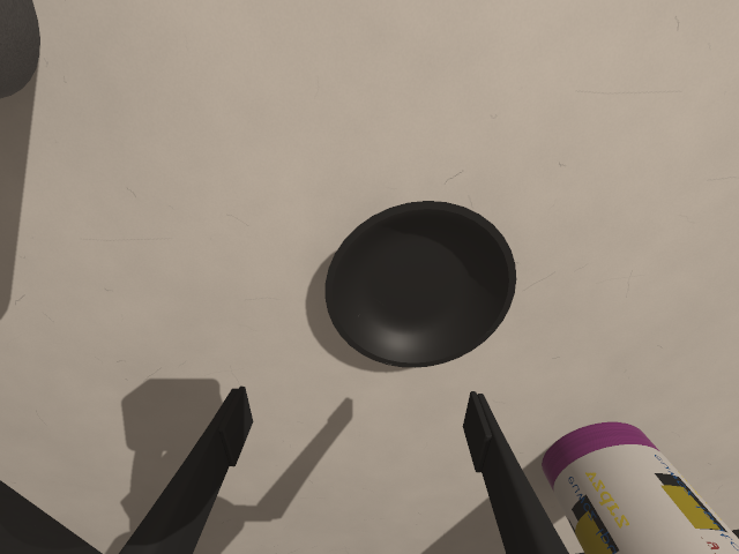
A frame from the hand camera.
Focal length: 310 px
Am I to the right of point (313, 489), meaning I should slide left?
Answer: Yes
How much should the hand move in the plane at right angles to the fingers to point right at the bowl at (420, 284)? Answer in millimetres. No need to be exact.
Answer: Right 26 mm, then up 15 mm
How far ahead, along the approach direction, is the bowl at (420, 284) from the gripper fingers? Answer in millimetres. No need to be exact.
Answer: 55 mm
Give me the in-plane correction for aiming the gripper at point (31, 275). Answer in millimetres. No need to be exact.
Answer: Left 150 mm, then up 19 mm
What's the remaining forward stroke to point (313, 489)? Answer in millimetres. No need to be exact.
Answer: 56 mm
